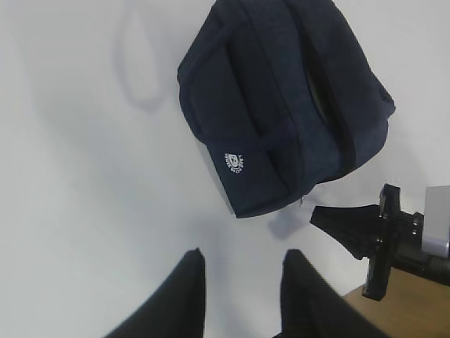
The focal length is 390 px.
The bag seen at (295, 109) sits 22 centimetres from the gripper's fingertips.
